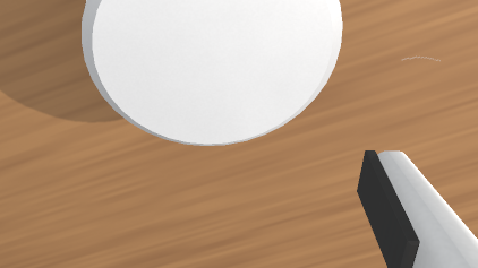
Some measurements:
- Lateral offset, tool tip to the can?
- Around 1.1 cm right.
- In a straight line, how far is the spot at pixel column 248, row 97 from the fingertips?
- About 8.7 cm straight-line.
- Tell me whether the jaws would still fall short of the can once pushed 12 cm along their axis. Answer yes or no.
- no
